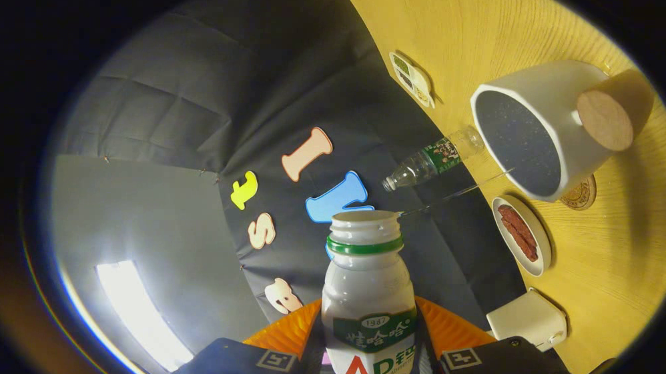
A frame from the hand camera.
How far into the scene is pixel (490,101), counting from the camera? In mm, please.
Answer:
Its depth is about 93 mm.
How far does pixel (456,68) lie from the point of view of this shot? In mm, please.
Answer:
About 209 mm from the camera.
So how much further back is pixel (195,183) than pixel (416,312), then? In mm, please.
Answer:
Roughly 1225 mm.
How far does pixel (273,161) lie from the point of view of this shot? In mm, please.
Answer:
Depth: 1083 mm.
Less than 490 mm between the lens and pixel (495,209)? Write 1 for yes and 0 for no.
Answer:
1
From the camera's point of view, is pixel (197,207) more than 810 mm away? Write 1 for yes and 0 for no.
Answer:
1
Taking depth into account, what's the distance between pixel (495,209) and pixel (197,207)? In mm, please.
Answer:
It comes to 1562 mm.
